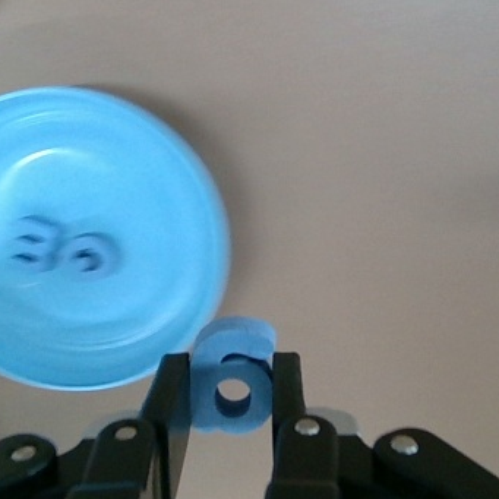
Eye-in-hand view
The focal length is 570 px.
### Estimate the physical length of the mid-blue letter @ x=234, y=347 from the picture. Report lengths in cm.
3.1cm

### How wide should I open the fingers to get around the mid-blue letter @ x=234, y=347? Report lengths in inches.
0.8in

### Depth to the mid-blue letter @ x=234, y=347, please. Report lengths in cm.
14.6cm

